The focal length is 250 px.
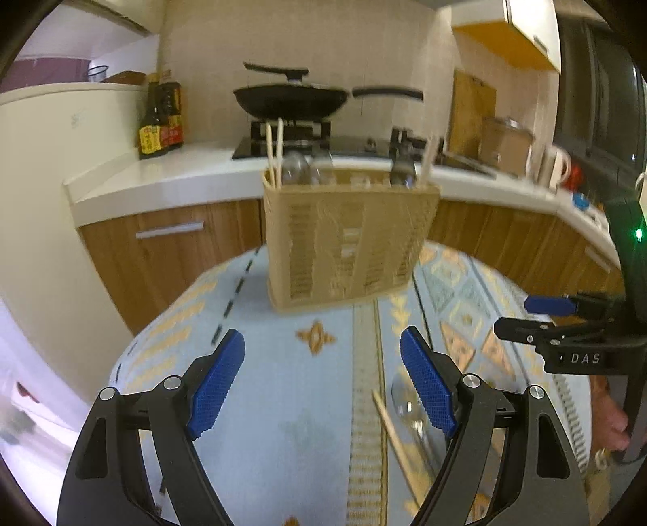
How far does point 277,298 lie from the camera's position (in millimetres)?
270

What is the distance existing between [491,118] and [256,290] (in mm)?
1161

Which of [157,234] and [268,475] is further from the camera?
[157,234]

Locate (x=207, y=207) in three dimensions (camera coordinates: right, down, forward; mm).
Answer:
(-202, -105, 390)

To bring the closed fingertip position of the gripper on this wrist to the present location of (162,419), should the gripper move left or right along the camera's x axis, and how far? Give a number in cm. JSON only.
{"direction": "left", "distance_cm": 4.7}

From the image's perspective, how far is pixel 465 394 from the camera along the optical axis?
6.4 centimetres

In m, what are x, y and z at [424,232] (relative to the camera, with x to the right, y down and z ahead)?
(0.119, -0.042, 0.275)

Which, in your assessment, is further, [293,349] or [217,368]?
[293,349]

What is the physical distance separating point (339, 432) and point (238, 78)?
1041 millimetres

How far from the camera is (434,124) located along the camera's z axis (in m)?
0.959

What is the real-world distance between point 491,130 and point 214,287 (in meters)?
1.181

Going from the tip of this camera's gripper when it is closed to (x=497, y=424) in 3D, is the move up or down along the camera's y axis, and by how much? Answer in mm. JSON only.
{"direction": "down", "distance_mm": 18}

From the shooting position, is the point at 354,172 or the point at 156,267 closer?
the point at 354,172

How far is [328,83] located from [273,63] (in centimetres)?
23.3

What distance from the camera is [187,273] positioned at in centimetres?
45.9

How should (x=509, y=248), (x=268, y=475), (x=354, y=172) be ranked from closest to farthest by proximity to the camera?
(x=268, y=475) < (x=354, y=172) < (x=509, y=248)

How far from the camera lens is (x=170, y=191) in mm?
347

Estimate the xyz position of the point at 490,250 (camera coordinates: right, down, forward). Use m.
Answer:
(0.543, -0.057, 0.673)

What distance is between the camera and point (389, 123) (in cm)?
92.5

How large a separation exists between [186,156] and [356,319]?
1.811 feet

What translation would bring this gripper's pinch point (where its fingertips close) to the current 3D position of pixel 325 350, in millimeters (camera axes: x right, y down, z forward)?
(2, 49, 114)

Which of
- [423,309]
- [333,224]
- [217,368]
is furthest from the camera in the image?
[423,309]

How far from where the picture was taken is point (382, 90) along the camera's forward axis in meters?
0.470

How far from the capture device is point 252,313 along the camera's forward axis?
10.82 inches

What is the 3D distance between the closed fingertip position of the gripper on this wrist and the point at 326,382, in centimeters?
11.0

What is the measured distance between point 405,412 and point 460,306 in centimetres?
18.4

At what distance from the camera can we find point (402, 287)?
32.5 centimetres
